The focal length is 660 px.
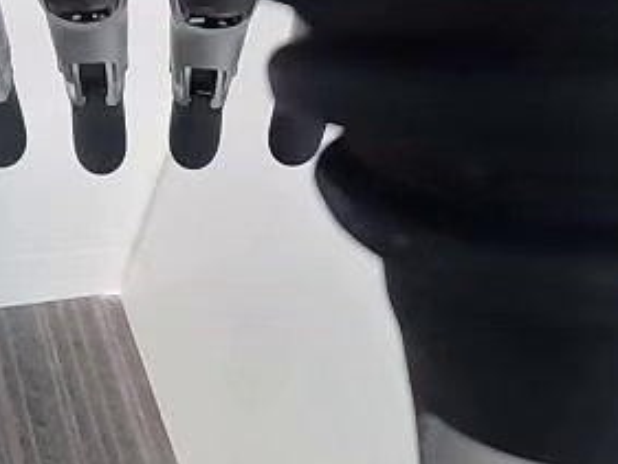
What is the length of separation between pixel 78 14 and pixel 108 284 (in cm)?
68.2

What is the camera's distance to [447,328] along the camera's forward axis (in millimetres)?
73

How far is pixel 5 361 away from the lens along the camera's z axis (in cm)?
68.4

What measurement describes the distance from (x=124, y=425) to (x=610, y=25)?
2.325 feet

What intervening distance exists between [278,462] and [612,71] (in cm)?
49.7

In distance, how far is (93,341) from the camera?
0.739 metres

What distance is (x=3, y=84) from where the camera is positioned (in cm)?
13.2

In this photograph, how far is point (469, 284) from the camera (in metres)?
0.069

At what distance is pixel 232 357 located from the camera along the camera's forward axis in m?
0.562

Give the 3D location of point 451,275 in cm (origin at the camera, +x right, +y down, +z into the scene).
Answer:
(1.4, 0.4, 7.0)

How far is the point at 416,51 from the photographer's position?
64 millimetres

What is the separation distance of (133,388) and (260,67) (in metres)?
0.421

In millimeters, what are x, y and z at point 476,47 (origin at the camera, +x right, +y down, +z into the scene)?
(14, -16, 61)

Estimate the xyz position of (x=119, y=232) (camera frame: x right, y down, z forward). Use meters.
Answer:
(-0.212, 0.000, 0.725)

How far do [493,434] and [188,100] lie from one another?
0.125 metres

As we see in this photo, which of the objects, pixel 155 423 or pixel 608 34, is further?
pixel 155 423

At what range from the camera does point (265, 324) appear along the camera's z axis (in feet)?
1.661

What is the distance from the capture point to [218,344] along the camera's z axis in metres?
0.581
